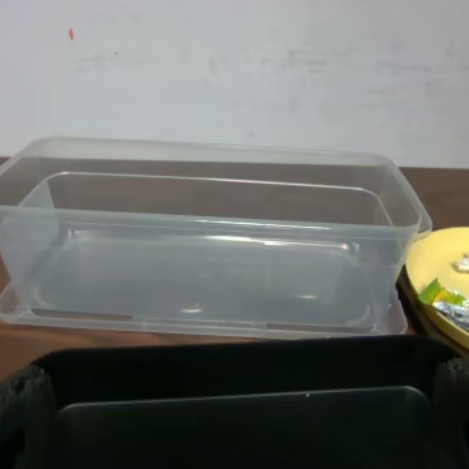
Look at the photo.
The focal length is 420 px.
- the black tray at x=339, y=403 along-axis distance ahead of gripper: 12.9 centimeters
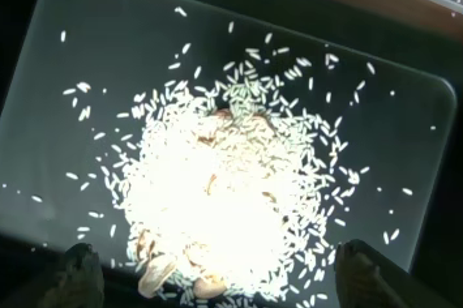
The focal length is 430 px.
- the black tray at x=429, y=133 along-axis distance ahead of gripper: 14.1 centimeters
